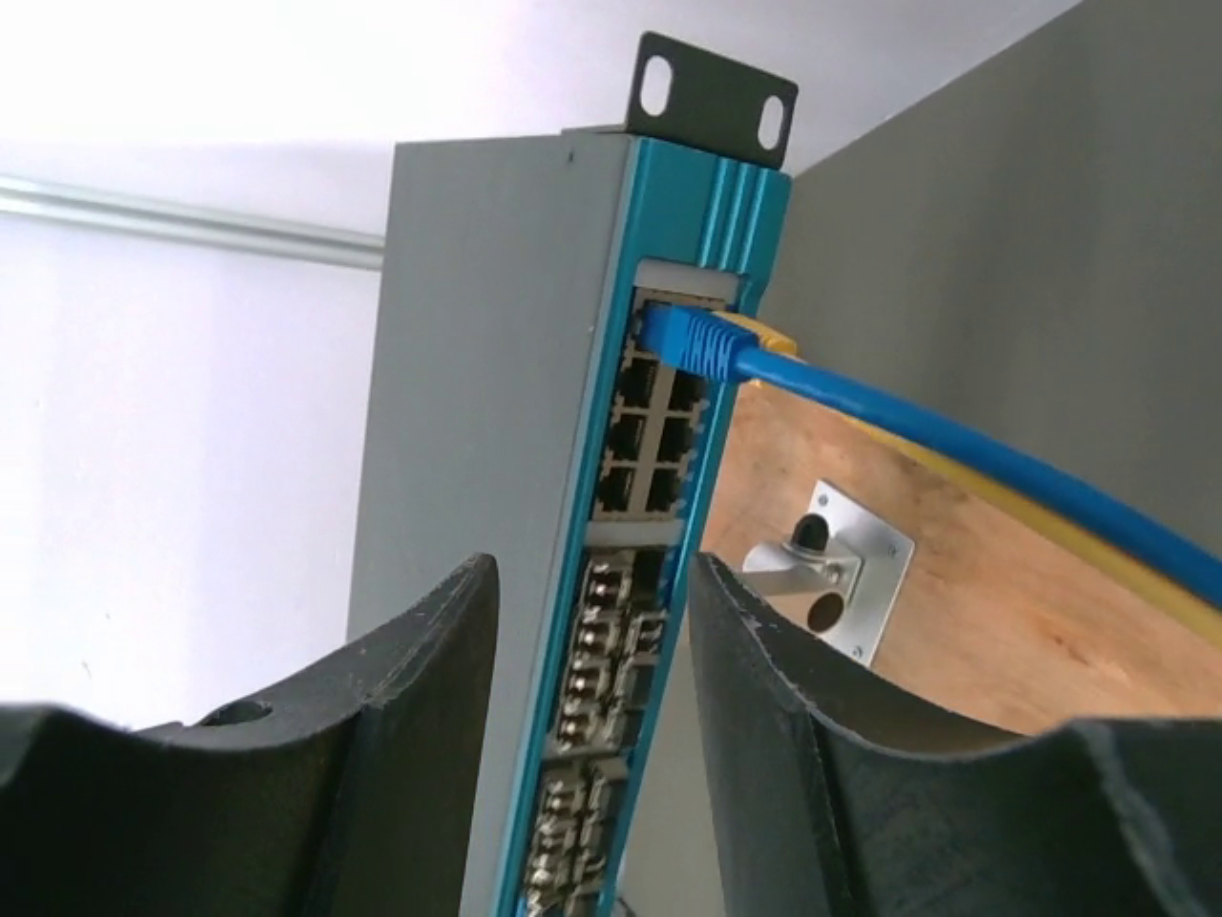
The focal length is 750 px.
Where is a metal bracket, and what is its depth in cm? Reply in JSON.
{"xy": [722, 106], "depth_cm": 16.8}
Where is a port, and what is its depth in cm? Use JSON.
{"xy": [663, 488], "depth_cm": 19.8}
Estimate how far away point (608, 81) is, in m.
0.48
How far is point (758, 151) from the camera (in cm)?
17.6
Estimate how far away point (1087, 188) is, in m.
0.38
